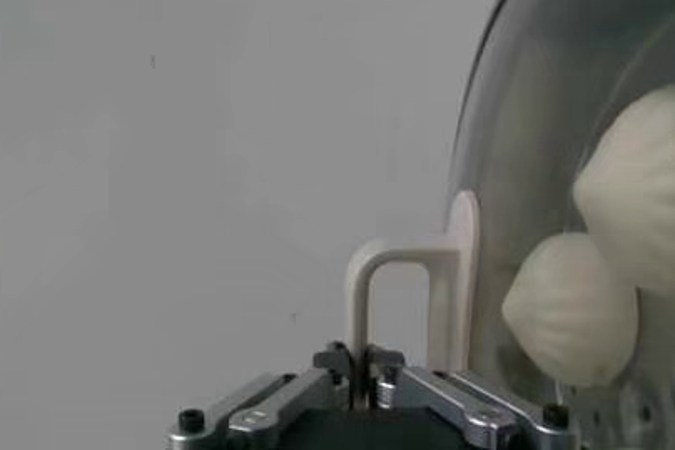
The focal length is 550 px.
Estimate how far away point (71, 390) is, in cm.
53.3
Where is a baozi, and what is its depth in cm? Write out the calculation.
Position in the image: (568, 306)
Opposite edges: (526, 259), (622, 369)
Size in the image = sqrt((622 - 526)**2 + (369 - 259)**2) = 146 px
Real size ~ 6.8 cm
Depth = focal length * real size / size in the image = 550 * 6.8 / 146 = 25.6 cm
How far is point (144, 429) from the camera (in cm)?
53.9
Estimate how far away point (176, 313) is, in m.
0.526
